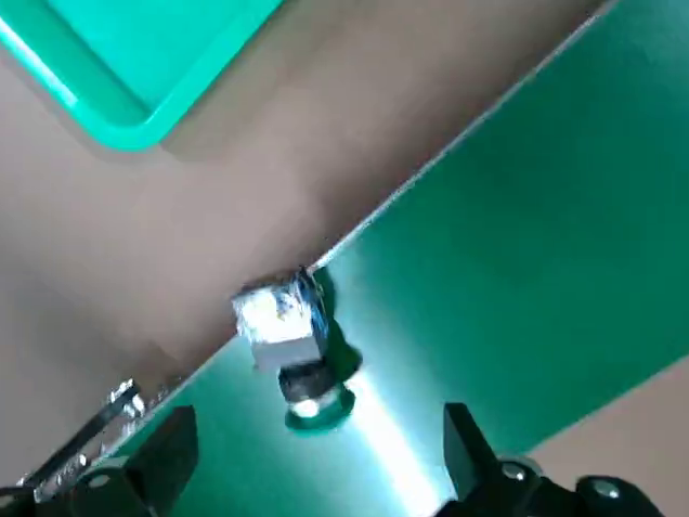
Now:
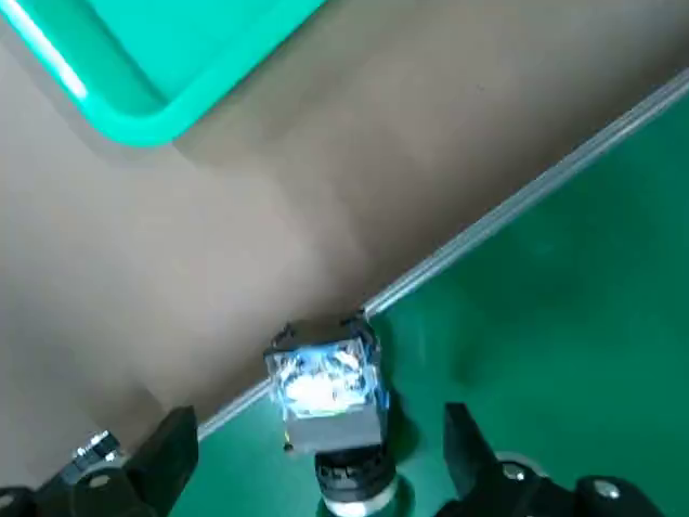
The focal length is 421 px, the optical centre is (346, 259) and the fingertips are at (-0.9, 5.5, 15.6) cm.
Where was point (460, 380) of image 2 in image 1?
[389, 312]
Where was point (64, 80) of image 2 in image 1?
[65, 100]
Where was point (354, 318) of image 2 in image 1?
[296, 270]
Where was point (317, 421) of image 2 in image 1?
[274, 346]
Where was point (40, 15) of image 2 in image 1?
[34, 41]
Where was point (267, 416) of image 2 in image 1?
[243, 350]
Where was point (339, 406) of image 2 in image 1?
[288, 334]
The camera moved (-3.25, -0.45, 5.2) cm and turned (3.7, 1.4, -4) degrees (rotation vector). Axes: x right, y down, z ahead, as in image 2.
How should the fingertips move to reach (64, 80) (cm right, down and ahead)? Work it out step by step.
Same point in image 1: (65, 100)
Lens distortion: small
Corrected for the turn = (65, 100) rotated by (-3.7, -1.4, 4) degrees = (68, 109)
Parallax in y = 109 - 80 = 29 px
Pixels from centre = 109 - 259 = -150 px
Depth = (focal length * move down - pixels from centre * move ahead) / parallax = (421 * (-0.45) - (-150) * 5.2) / 29 = (-189.45 - (-780)) / 29 = 590.55 / 29 = 20.4 cm
Right of the camera ~ -13.9 cm
Down from the camera ~ -8.8 cm
From the fingertips = (right, down, depth) - fingertips = (-13.9, -8.8, 20.4) - (-0.9, 5.5, 15.6) = (-13.0, -14.3, 4.8) cm
Between the fingers? no
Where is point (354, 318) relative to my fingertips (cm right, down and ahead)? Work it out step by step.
Same point in image 1: (296, 270)
Lens distortion: small
Corrected for the turn = (296, 270) rotated by (-3.7, -1.4, 4) degrees = (284, 293)
Parallax in x = 284 - 354 = -70 px
Pixels from centre = 284 - 346 = -62 px
Depth = (focal length * move right - pixels from centre * move ahead) / parallax = (421 * (-3.25) - (-62) * 5.2) / (-70) = (-1368.25 - (-322.4)) / (-70) = -1045.85 / (-70) = 14.9 cm
Right of the camera = (x - centre x) * depth / focal length = (354 - 346) * 14.9 / 421 = 0.3 cm
Down from the camera = (y - centre y) * depth / focal length = (318 - 259) * 14.9 / 421 = 2.1 cm
From the fingertips = (right, down, depth) - fingertips = (0.3, 2.1, 14.9) - (-0.9, 5.5, 15.6) = (1.2, -3.4, -0.7) cm
Between the fingers? no
